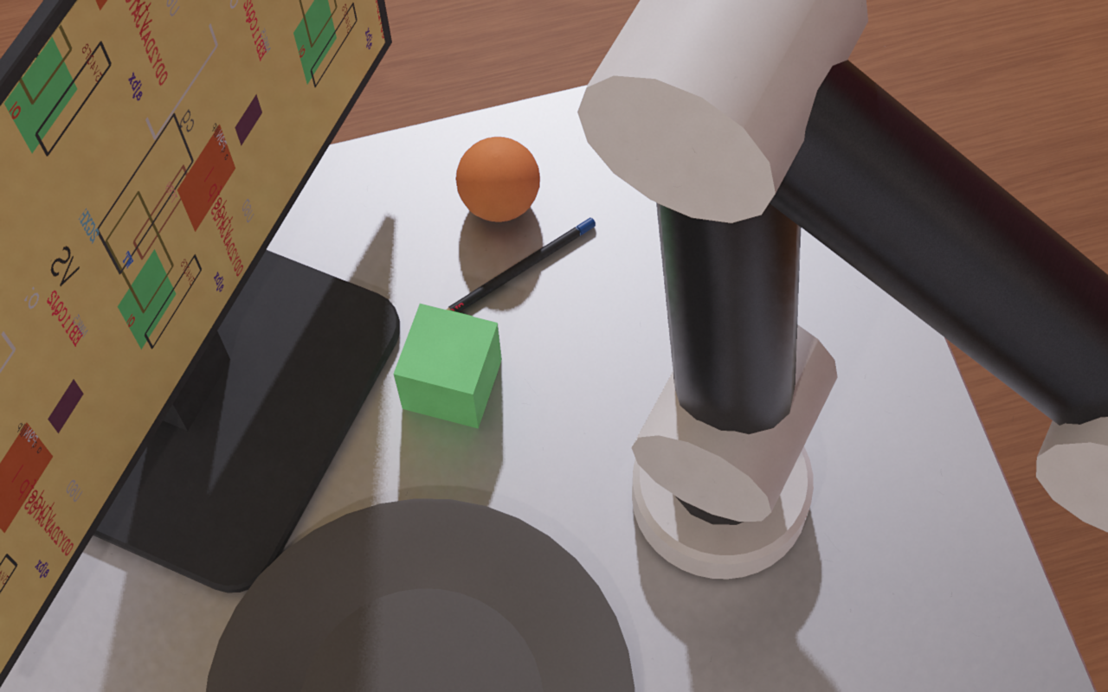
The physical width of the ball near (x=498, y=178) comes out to 5.5 centimetres.
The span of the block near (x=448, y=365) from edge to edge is 6.3 centimetres.
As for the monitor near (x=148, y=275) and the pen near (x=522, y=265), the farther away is the pen.
